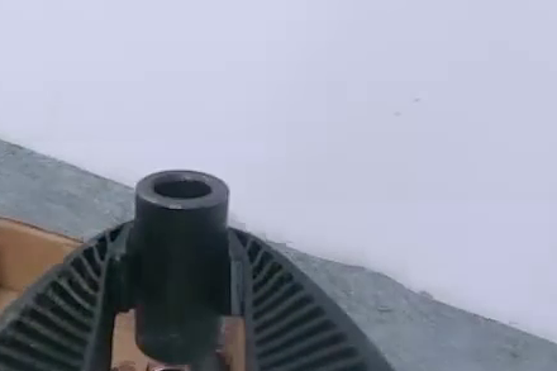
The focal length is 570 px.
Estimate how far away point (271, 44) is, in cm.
38.8
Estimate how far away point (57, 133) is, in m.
0.435
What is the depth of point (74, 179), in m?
0.411
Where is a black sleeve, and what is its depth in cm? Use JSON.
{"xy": [181, 212], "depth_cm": 10.7}
